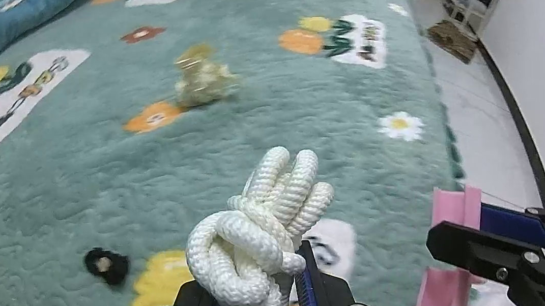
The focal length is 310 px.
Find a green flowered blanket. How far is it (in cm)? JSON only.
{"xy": [355, 158], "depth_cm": 35.6}
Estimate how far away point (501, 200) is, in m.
1.027
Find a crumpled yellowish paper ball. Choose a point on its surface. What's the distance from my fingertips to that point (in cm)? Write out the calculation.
Where the fingertips would meet: at (260, 264), depth ≈ 13.1 cm
Crumpled yellowish paper ball: at (204, 83), depth ≈ 36.8 cm
Forward = object depth - fingertip depth = 36.8 - 13.1 = 23.7 cm
Right of the fingertips ≈ -6.9 cm
Down from the fingertips ≈ -15.7 cm
Distance = sqrt(forward^2 + right^2 + down^2) = sqrt(23.7^2 + (-6.9)^2 + (-15.7)^2) = 29.3 cm
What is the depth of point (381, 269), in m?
0.268
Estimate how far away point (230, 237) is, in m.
0.087
